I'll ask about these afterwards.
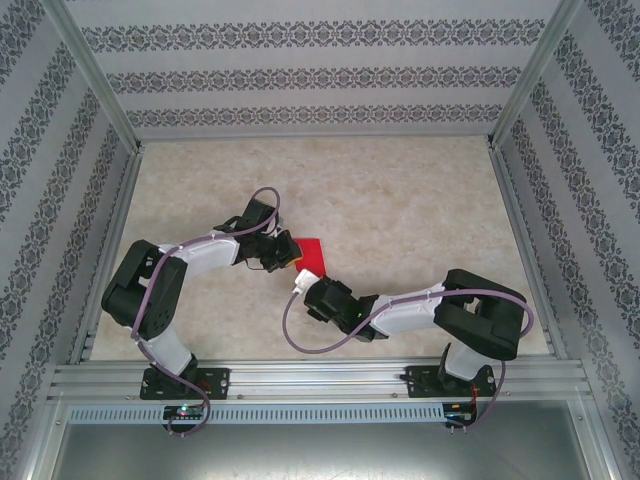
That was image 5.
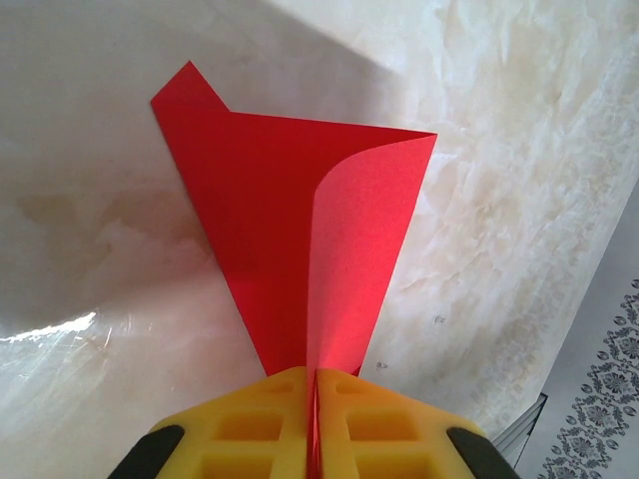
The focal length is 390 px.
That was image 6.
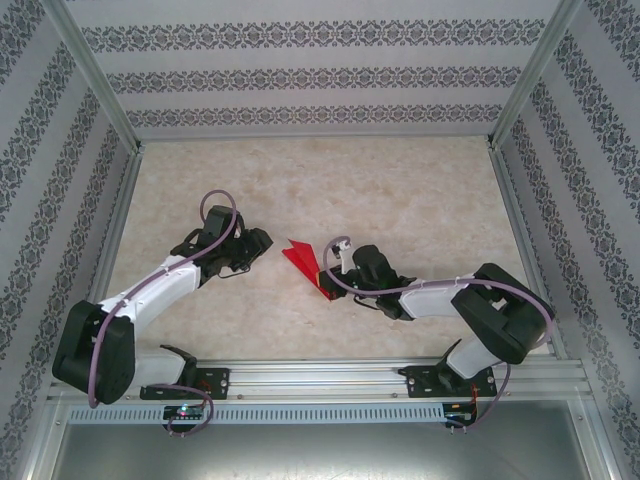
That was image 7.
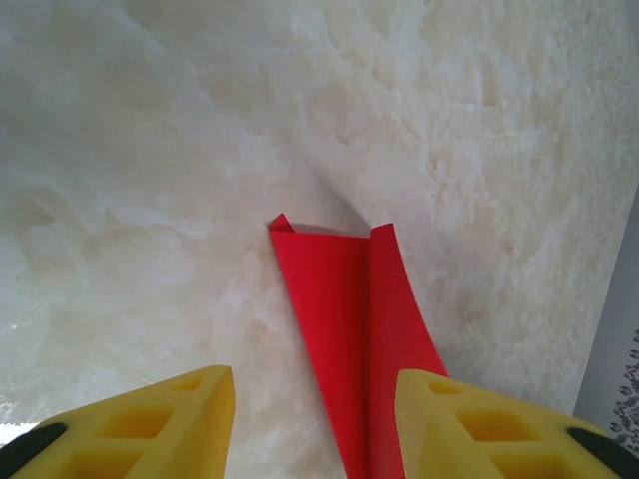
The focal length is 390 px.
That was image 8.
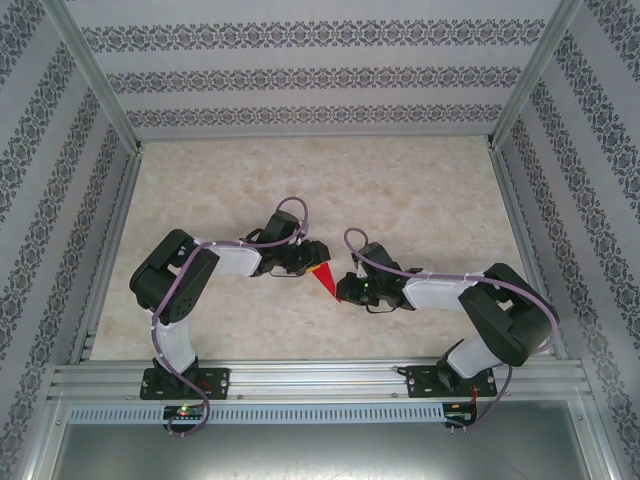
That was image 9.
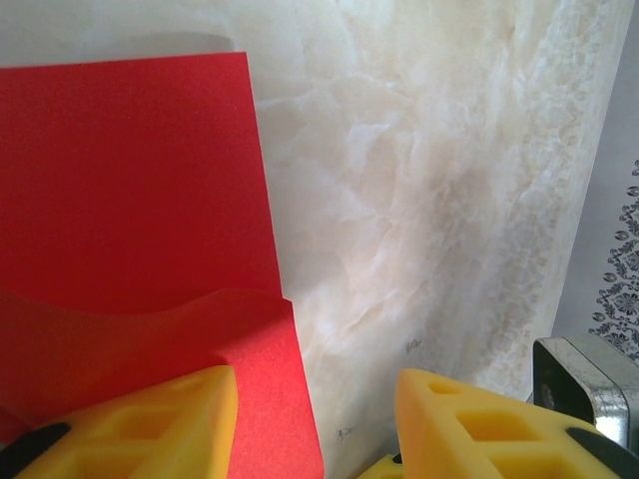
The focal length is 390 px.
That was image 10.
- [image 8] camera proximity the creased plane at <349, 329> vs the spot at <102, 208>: The spot at <102, 208>
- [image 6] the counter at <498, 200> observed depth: 234mm
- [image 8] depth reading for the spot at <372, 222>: 239mm
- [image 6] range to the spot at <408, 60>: 139mm
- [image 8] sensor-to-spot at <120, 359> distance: 157mm
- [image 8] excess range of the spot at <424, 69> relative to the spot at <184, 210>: 84mm
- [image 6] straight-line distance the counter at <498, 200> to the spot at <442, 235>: 59mm
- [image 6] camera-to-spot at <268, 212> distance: 88mm
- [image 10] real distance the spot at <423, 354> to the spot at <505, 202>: 112mm
